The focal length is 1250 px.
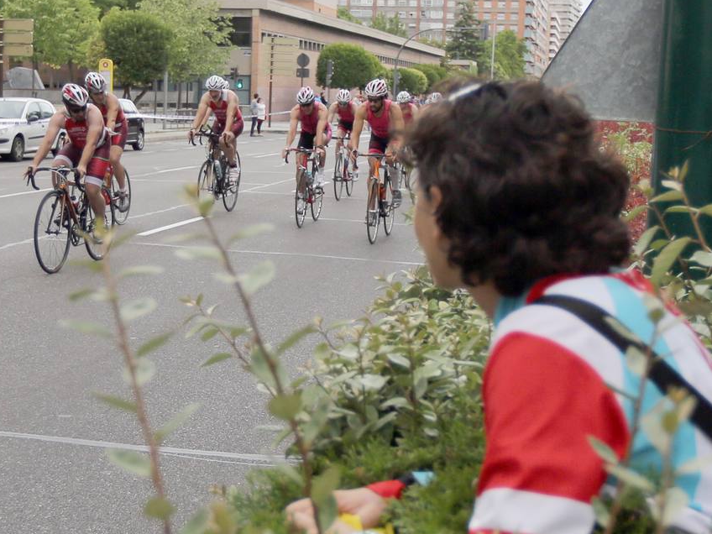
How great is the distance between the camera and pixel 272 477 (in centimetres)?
213

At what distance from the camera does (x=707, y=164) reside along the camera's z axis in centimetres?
459

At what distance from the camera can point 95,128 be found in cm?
1187

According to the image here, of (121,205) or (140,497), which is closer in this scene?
(140,497)

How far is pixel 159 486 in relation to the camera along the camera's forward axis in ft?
4.08

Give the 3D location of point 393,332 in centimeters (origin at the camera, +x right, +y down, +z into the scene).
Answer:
(9, 15, 294)

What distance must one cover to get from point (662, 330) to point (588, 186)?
0.54 metres

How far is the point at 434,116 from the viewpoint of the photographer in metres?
1.92

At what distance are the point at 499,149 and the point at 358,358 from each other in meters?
1.00

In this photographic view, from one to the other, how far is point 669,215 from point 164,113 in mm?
64737

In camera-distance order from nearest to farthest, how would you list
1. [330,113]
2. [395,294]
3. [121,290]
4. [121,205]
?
[395,294], [121,290], [121,205], [330,113]

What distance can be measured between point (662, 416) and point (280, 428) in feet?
5.85

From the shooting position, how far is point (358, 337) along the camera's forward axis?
9.55ft

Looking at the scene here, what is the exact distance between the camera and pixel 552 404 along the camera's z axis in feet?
5.14

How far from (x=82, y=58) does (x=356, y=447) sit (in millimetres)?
73001

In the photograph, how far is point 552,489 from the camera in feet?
5.03

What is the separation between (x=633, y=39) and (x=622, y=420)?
3556 mm

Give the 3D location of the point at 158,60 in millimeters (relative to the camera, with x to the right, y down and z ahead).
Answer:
(-10548, -11041, 66438)

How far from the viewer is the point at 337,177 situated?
21969 mm

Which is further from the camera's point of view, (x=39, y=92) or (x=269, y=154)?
(x=39, y=92)

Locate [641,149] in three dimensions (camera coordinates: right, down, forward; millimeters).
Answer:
(3946, -1616, 17187)

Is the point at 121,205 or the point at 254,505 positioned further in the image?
the point at 121,205

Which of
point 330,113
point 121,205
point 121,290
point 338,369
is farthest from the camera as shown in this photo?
point 330,113
